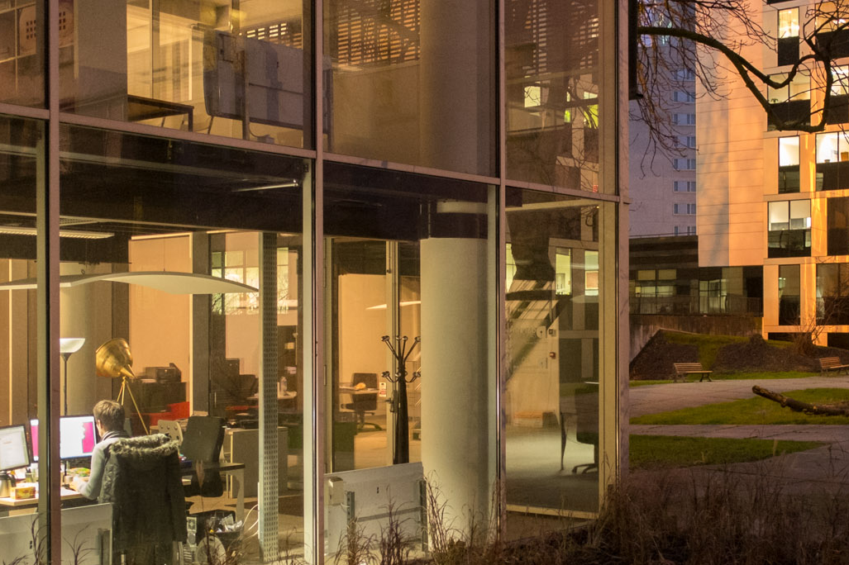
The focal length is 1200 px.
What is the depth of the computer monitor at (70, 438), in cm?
640.6
